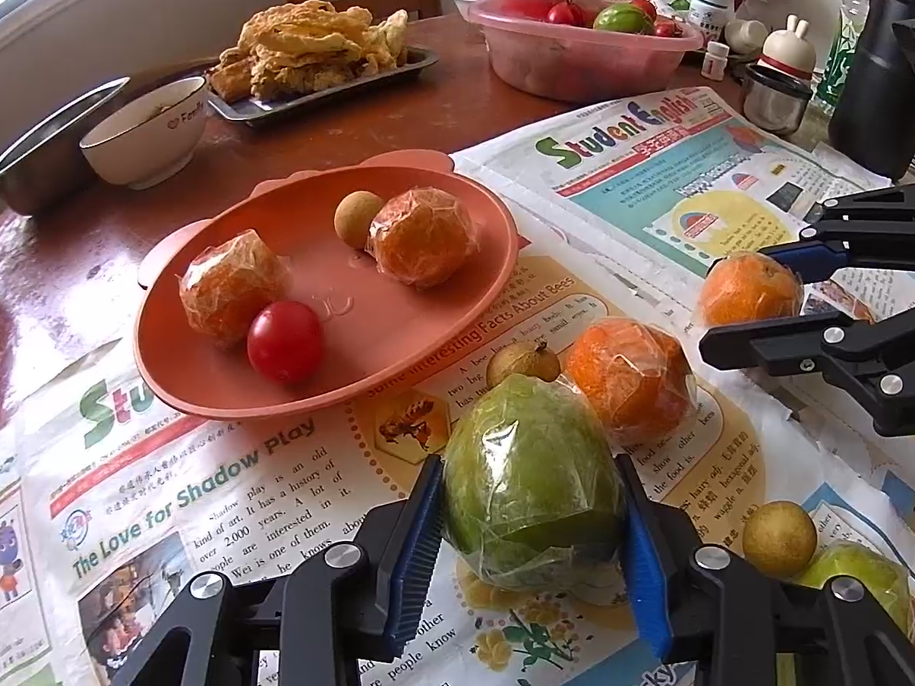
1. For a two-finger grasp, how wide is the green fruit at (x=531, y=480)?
0.039 m.
